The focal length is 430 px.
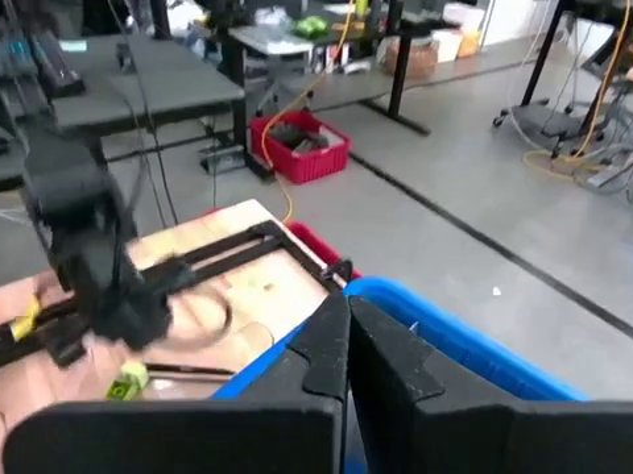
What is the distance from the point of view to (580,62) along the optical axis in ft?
12.213

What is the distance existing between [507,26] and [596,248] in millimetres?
3835

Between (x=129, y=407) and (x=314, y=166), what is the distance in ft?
8.310

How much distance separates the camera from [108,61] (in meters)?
1.112

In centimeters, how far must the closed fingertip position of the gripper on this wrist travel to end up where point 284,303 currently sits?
68.0

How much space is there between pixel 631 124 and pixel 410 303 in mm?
3315

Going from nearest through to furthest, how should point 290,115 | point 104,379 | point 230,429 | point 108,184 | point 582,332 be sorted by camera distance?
point 230,429, point 108,184, point 104,379, point 582,332, point 290,115

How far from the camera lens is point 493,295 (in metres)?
1.929

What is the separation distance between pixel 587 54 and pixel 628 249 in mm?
2308

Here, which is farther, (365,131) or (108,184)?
(365,131)

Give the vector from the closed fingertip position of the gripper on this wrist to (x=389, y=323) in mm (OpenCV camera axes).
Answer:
(6, -1, -22)

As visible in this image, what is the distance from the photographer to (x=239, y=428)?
35mm

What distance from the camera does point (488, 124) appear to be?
11.159ft

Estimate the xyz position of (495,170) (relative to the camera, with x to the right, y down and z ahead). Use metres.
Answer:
(1.177, -0.439, 2.824)

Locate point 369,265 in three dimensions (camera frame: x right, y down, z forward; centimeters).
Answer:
(25.3, 13.4, 203.4)

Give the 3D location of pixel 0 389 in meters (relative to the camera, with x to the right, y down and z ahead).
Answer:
(-0.464, 0.224, 0.612)

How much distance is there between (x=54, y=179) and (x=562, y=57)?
468.9 centimetres

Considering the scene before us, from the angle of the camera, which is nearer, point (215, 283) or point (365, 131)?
point (215, 283)

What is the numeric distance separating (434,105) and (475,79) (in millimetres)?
934

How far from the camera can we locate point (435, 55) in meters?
4.194

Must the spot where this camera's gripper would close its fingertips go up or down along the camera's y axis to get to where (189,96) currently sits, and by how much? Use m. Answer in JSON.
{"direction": "up", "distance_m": 0.340}

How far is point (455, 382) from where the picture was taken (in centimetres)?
6.3

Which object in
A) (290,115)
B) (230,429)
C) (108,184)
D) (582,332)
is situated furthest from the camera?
(290,115)

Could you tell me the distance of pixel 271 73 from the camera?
331.6 cm

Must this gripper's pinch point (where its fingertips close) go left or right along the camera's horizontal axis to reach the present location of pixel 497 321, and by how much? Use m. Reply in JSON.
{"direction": "right", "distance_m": 0.755}

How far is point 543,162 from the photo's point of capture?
296.5 cm
